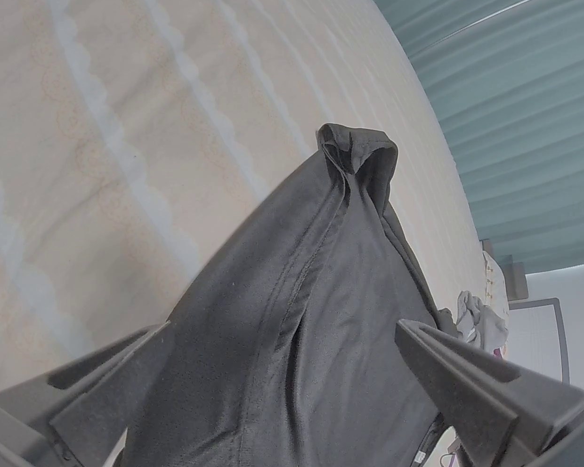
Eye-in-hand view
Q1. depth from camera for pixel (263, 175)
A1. 186 millimeters.

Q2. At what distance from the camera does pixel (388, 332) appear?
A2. 269 millimeters.

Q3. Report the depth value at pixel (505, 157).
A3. 1120 millimeters.

